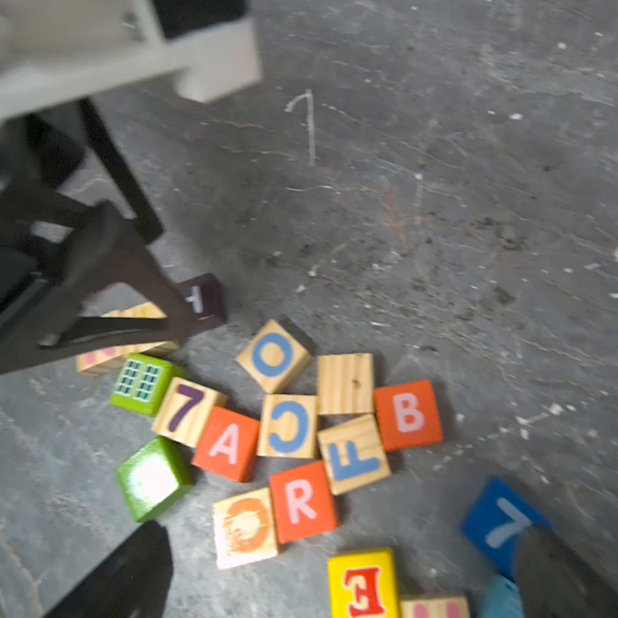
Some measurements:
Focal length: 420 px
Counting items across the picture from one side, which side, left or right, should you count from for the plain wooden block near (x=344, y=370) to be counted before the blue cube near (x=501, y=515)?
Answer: Left.
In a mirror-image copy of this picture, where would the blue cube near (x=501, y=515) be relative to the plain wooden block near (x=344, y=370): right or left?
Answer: Left.
